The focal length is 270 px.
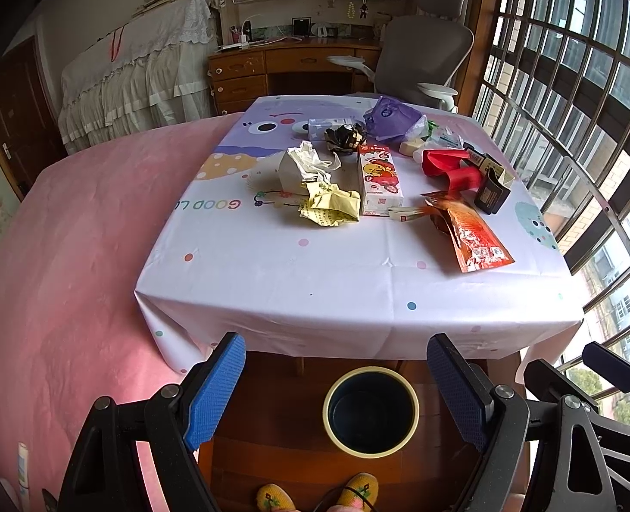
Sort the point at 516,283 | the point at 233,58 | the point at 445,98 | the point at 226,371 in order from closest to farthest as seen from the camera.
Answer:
the point at 226,371
the point at 516,283
the point at 445,98
the point at 233,58

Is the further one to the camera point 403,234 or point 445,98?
point 445,98

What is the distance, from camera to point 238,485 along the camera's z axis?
24.22 inches

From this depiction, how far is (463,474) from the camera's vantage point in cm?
57.6

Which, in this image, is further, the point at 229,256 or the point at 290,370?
the point at 290,370

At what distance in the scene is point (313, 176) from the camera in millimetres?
330

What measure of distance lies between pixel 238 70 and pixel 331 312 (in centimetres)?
156.1

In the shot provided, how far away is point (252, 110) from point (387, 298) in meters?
0.592

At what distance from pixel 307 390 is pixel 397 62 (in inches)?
58.30

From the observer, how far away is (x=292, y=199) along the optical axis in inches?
14.65

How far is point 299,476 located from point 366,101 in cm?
115.9

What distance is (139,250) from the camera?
1.644ft

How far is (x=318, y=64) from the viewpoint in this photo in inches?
46.61

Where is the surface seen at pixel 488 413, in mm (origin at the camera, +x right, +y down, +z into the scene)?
(51, 46, 55)

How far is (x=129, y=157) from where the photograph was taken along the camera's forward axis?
2.594 feet

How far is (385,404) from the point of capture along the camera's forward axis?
2.235 feet

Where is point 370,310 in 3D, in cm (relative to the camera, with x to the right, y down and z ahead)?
(5.7, 5.6, 26.6)

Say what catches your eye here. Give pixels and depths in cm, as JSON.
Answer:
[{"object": "grey office chair", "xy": [422, 54], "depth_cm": 87.0}, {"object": "small table", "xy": [358, 284], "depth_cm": 28.5}]
